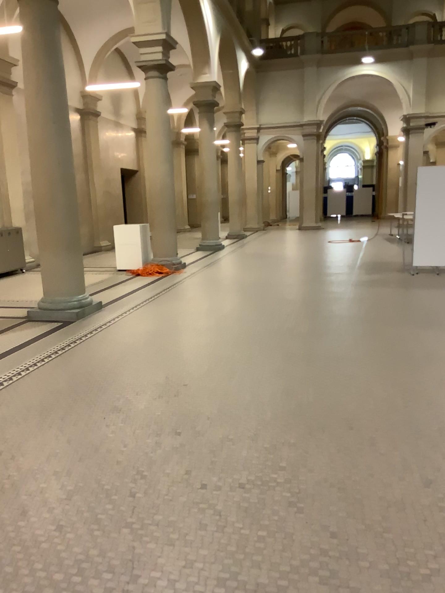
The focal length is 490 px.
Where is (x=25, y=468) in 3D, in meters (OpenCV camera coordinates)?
(-1.13, 1.03, 2.83)

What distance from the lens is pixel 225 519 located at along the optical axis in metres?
2.33

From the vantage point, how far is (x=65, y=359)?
4.75m

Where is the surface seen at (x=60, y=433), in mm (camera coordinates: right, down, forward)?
(-1067, 948, 3242)

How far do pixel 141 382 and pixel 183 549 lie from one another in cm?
207

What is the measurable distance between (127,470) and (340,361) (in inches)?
91.6

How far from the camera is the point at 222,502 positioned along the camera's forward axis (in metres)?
2.44

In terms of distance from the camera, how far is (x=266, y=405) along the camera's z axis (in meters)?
3.56

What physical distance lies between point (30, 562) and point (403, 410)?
248cm

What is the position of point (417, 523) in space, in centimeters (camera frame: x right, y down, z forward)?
(90, 107, 225)

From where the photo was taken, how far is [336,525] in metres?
2.24

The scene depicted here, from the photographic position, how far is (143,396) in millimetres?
3828

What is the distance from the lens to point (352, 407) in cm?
346

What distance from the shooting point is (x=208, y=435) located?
3.15m

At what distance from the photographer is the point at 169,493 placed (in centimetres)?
254

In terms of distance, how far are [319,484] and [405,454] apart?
0.62 meters
